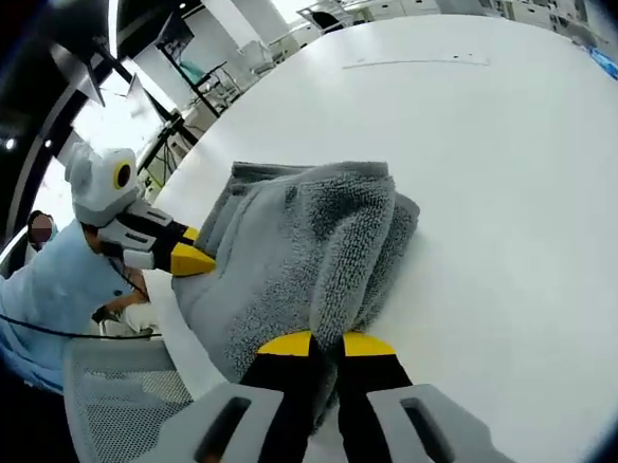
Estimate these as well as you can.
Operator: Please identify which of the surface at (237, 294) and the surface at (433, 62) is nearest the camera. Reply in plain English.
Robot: The surface at (237, 294), I think.
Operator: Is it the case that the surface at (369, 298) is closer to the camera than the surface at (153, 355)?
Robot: Yes.
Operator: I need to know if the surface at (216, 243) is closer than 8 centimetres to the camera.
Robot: No.
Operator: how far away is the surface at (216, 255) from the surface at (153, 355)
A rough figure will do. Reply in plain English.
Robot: Roughly 19 centimetres in a straight line.
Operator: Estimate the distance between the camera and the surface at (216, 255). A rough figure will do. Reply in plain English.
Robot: Somewhere near 19 centimetres.
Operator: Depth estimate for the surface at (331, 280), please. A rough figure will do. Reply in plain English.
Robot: Estimated at 11 centimetres.
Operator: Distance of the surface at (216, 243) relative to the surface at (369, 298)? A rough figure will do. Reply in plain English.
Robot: Somewhere around 15 centimetres.
